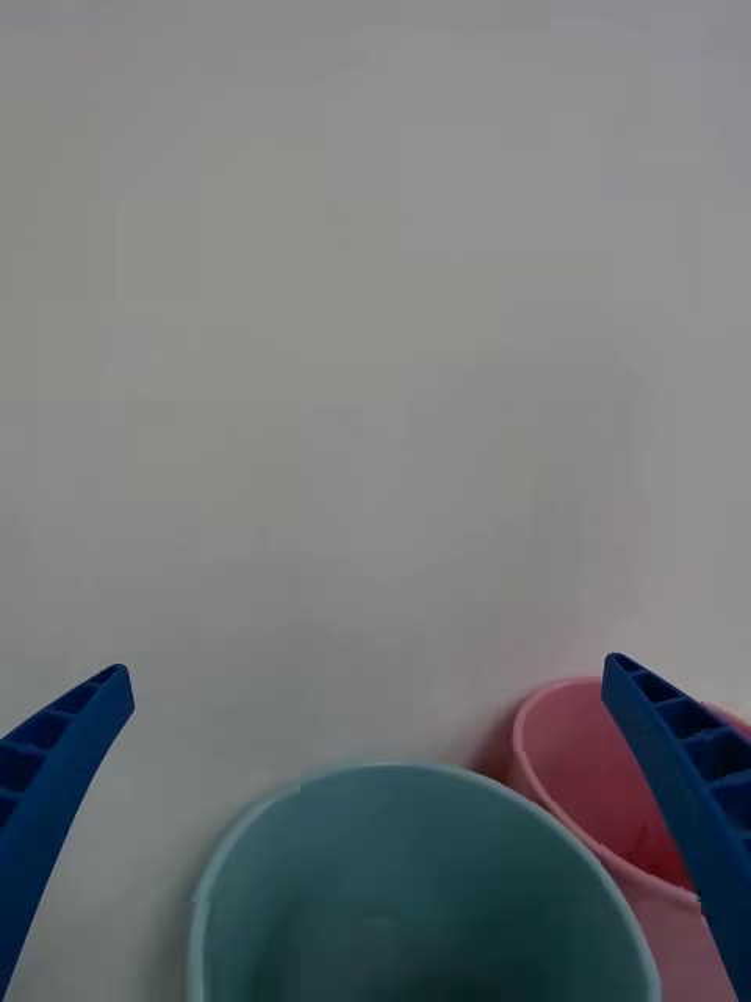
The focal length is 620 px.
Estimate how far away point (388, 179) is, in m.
0.218
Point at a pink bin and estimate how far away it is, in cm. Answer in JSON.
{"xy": [564, 749], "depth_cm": 37.6}
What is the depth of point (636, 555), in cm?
38.2
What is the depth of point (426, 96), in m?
0.217
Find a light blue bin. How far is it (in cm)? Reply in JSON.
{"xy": [366, 882], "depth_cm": 29.8}
